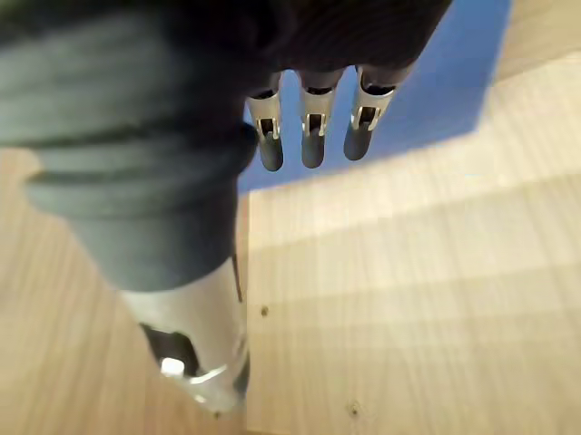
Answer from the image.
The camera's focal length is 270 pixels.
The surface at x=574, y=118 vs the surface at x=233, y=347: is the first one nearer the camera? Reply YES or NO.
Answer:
NO
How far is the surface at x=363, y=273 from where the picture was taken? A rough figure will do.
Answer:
about 0.34 meters
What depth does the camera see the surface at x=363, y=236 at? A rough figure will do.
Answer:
about 0.36 meters
